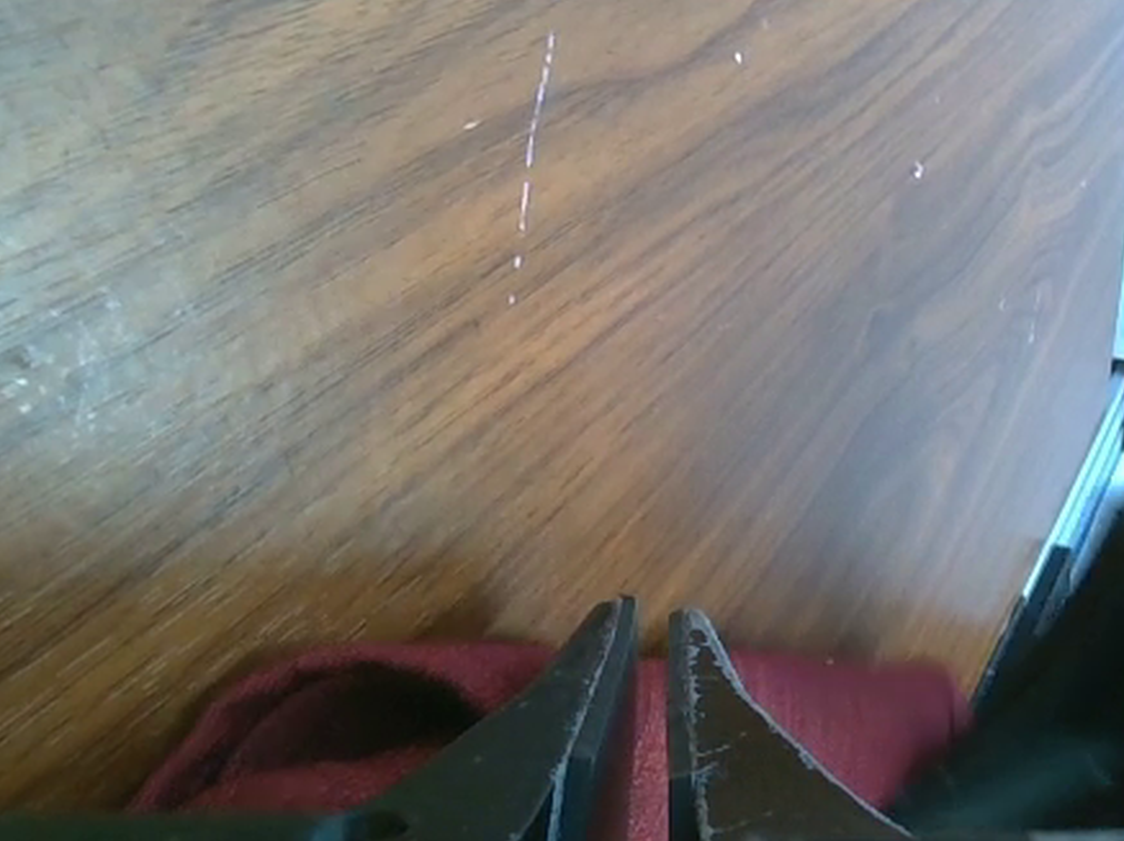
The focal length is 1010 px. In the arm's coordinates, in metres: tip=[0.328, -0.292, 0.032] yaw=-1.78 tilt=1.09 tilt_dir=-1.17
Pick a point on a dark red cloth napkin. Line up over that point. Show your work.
Dark red cloth napkin: at (325, 726)
Spot straight below the gripper: (529, 591)
Offset right in the picture ≈ -0.040 m
Offset up in the picture ≈ -0.003 m
Picture right, in the arm's axes = (cos(yaw), sin(yaw)) = (cos(-1.78), sin(-1.78)) = (-0.208, -0.978)
Picture up, in the arm's axes = (-sin(yaw), cos(yaw)) = (0.978, -0.208)
Move = offset right × picture right + offset up × picture up = -0.040 × (-0.208, -0.978) + (-0.003) × (0.978, -0.208) = (0.005, 0.040) m
New position = tip + move = (0.328, -0.292) + (0.005, 0.040) = (0.333, -0.252) m
Length of the move = √(0.005² + 0.040²) = 0.040 m
Lined up to begin with (within 0.02 m)? 0.040 ≥ 0.02, so no
